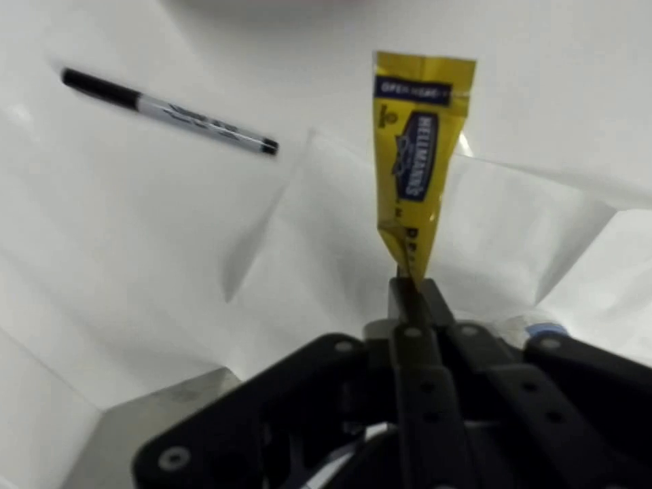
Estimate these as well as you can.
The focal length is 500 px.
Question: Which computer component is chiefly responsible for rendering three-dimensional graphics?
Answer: The graphics processing unit (GPU)

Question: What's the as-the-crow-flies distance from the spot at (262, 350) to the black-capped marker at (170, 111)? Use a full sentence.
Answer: A straight line from the spot at (262, 350) to the black-capped marker at (170, 111) would be 0.203 metres long.

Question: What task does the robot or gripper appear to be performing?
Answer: It appears to be picking up or moving a small packet.

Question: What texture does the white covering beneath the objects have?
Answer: Creased and wrinkled

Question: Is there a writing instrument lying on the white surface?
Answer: Yes, there is.

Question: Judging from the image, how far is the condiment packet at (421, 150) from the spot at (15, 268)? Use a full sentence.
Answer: The actual distance between the condiment packet at (421, 150) and the spot at (15, 268) is close to 0.394 metres.

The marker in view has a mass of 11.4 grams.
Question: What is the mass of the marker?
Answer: 11.4 grams

